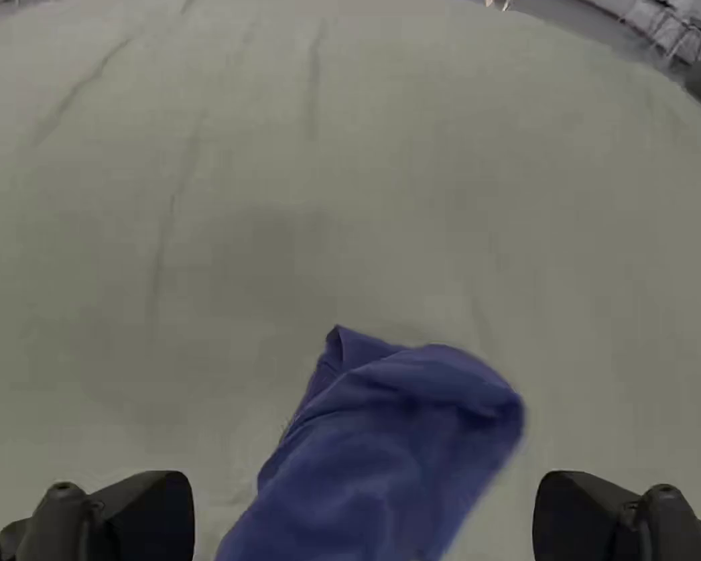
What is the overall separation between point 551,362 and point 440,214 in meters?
0.110

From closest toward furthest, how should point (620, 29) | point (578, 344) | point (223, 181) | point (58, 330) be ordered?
1. point (58, 330)
2. point (578, 344)
3. point (223, 181)
4. point (620, 29)

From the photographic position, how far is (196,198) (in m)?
0.214

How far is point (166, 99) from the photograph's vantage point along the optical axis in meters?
0.275

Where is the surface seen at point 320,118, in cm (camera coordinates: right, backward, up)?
(-2.3, -27.6, 12.4)

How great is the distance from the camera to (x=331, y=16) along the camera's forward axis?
0.432m

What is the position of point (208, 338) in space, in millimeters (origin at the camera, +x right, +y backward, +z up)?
(-65, -166, -26)

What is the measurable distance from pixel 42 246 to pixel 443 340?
0.773ft

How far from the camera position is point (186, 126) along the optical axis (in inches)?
10.01

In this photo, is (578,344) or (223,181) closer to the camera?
(578,344)

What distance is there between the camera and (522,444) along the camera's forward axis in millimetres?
156

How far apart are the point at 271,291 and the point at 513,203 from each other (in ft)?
0.578

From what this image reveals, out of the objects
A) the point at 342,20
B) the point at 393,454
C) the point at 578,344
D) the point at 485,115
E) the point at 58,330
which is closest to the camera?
the point at 393,454

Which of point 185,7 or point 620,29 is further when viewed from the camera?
point 620,29

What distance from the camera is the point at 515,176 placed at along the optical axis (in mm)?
269

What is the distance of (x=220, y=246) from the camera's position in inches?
7.73

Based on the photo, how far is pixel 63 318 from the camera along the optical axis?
159 millimetres

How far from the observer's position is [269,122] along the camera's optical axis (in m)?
0.266

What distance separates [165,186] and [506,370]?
0.730ft

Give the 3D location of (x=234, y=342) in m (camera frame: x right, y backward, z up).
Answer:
(-0.053, -0.166, -0.028)

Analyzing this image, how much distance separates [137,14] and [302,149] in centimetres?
44.1

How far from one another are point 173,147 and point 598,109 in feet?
1.613
